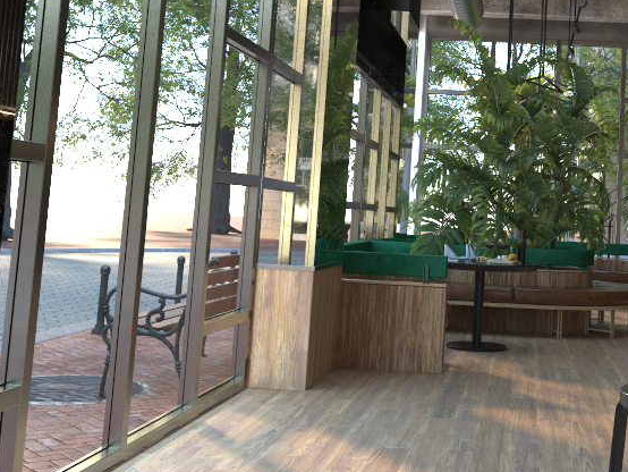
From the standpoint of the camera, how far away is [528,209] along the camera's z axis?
10.7 m

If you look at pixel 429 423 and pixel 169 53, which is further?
pixel 429 423

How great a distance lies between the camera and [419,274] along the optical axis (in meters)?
7.57

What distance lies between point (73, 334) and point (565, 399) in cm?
344

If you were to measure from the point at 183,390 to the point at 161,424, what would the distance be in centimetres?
47

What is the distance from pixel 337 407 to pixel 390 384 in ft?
3.06

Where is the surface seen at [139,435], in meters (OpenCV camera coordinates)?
(-0.78, 0.91, 5.08)

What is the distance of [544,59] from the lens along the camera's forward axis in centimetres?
1125

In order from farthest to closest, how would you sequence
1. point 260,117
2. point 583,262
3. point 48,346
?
point 583,262
point 260,117
point 48,346

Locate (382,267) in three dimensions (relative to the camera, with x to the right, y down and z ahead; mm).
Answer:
(512, 233, 7624)

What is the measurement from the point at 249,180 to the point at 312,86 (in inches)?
29.7

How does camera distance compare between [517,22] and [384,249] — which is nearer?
[384,249]

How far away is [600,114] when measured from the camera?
46.6 feet

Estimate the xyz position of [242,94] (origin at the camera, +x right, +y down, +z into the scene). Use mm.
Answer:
(-446, -874, 6347)

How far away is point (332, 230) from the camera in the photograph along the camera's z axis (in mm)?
7218

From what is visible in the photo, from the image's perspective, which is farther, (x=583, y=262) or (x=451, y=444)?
(x=583, y=262)

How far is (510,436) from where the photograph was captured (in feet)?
17.9

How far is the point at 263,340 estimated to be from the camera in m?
6.75

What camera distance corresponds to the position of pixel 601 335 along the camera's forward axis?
10174mm

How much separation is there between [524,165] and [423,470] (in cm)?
606

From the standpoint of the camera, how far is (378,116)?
10595 mm

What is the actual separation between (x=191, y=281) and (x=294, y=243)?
1123 millimetres

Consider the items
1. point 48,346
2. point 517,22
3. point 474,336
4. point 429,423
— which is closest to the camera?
point 48,346
